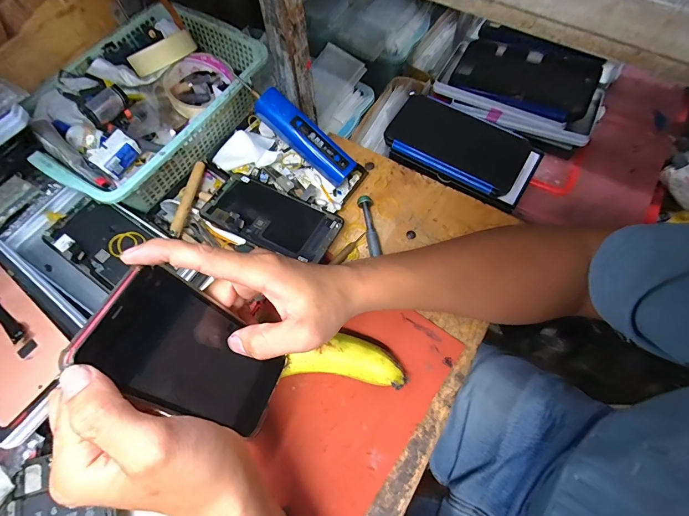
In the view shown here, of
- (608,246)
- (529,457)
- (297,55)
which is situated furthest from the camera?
(529,457)

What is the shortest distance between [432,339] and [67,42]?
20.73 inches

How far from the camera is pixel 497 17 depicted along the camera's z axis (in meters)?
0.243

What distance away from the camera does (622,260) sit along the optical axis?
0.275m

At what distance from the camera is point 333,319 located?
251 mm

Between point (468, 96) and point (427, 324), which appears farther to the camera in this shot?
point (468, 96)

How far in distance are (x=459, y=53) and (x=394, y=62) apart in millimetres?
166

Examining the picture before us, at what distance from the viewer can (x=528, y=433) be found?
441 mm

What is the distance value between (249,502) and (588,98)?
1.748ft

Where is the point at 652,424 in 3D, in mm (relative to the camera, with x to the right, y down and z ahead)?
(230, 124, 252)

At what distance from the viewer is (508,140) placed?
438mm

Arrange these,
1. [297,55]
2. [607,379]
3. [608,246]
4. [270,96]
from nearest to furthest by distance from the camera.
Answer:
[608,246]
[297,55]
[270,96]
[607,379]

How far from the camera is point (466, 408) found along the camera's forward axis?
0.490 m

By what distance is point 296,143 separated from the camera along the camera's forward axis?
1.288 feet

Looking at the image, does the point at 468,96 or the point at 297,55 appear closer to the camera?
the point at 297,55

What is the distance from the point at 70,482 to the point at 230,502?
82mm

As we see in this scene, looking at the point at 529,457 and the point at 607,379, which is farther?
the point at 607,379

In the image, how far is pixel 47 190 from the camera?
37.6 centimetres

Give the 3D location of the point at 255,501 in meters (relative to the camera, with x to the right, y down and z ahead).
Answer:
(-0.055, 0.151, 0.210)

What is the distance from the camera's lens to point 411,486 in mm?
299

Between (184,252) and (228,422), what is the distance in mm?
134

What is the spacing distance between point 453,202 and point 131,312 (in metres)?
0.346

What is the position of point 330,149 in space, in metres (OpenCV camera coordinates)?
(-0.016, -0.124, 0.386)
